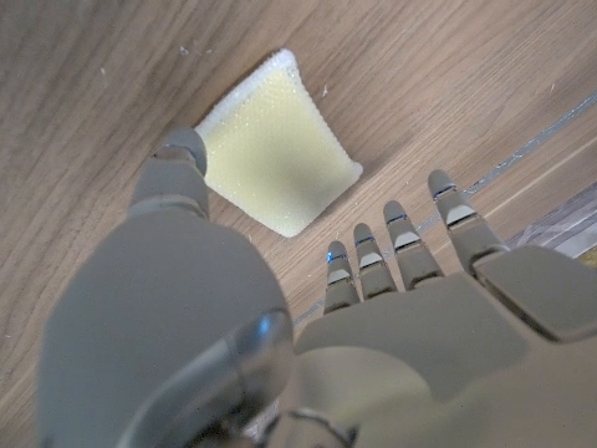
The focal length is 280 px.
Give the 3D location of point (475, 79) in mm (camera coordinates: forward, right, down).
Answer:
(186, 126, -95)

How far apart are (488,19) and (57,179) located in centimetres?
25.1

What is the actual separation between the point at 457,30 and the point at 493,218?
1.007 ft

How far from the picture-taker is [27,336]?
23.9cm

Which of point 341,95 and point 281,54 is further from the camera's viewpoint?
point 341,95

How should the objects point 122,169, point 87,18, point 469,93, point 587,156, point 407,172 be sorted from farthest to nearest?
point 587,156
point 407,172
point 469,93
point 122,169
point 87,18

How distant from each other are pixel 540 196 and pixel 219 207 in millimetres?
449

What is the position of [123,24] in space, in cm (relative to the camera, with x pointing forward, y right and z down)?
(11.7, -6.7, -7.1)

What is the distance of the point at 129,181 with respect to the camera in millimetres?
166

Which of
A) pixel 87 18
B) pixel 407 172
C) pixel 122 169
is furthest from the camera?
pixel 407 172

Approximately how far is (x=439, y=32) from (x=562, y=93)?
0.17m

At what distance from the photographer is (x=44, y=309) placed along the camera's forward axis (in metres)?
0.22

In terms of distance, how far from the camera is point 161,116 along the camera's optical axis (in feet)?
0.48

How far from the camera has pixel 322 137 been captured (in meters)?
0.16

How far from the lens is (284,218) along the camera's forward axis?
0.20 m

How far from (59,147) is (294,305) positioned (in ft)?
0.91

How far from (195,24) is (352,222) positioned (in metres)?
0.19

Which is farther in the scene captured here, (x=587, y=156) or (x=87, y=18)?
(x=587, y=156)

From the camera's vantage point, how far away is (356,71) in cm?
15.7

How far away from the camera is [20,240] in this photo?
0.571 ft

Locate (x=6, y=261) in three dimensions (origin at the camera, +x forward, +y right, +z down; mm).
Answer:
(182, -170, 21)

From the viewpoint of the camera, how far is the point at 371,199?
249 millimetres

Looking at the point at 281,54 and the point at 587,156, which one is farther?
the point at 587,156
